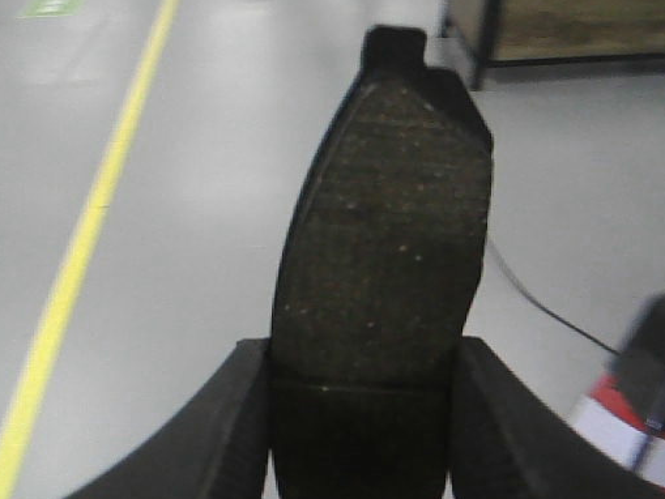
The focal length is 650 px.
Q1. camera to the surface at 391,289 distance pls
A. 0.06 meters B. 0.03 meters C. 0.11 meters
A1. C

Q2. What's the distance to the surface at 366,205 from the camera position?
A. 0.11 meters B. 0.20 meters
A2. A

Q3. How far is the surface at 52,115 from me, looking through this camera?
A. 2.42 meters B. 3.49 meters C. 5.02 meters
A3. A

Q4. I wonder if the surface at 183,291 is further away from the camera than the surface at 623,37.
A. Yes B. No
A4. B

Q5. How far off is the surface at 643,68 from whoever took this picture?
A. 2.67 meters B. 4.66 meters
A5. A

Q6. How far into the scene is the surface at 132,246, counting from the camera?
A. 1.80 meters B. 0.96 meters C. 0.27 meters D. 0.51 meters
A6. A

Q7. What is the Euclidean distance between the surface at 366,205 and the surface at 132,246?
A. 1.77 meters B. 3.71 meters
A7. A

